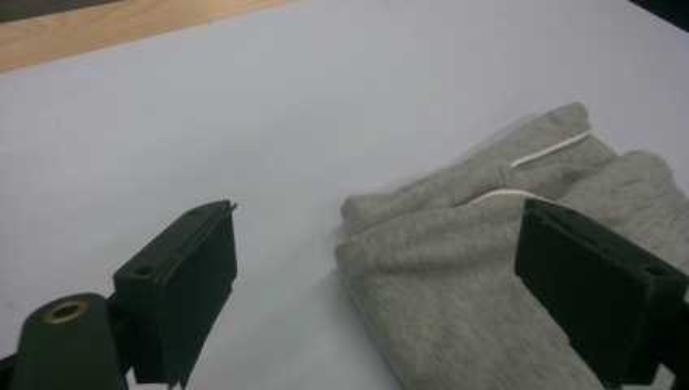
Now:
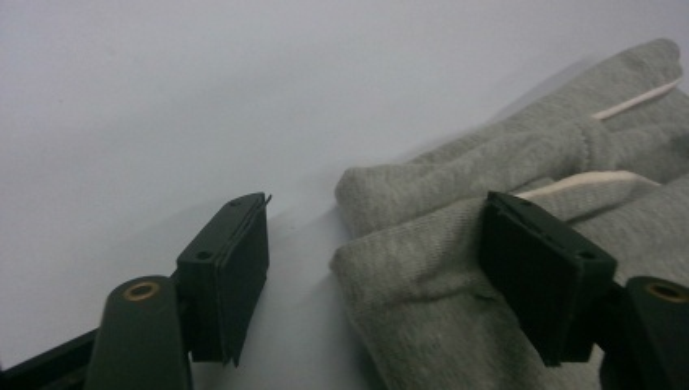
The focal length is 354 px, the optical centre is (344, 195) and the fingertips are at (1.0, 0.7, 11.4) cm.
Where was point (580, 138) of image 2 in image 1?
[497, 174]
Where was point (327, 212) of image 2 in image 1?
[336, 228]
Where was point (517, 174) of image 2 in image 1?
[459, 195]
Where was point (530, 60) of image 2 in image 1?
[485, 117]
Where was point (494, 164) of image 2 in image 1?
[442, 190]
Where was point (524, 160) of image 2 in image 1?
[463, 186]
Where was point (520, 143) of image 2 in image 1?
[461, 177]
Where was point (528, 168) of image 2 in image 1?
[466, 191]
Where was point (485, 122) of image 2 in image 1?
[446, 164]
